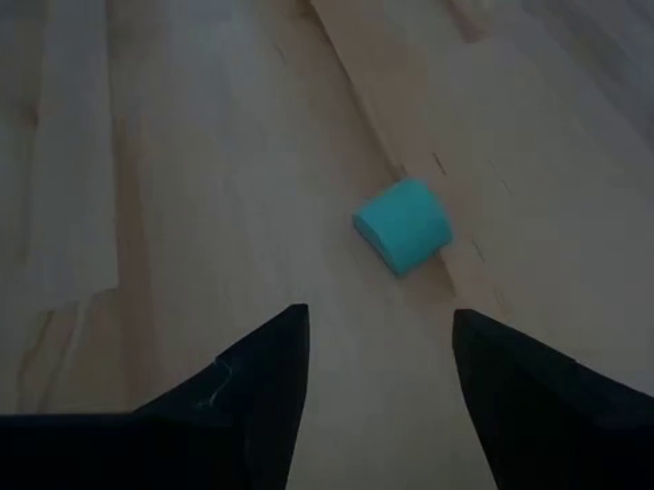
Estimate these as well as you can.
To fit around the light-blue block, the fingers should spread 33 mm.
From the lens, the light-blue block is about 181 mm away.
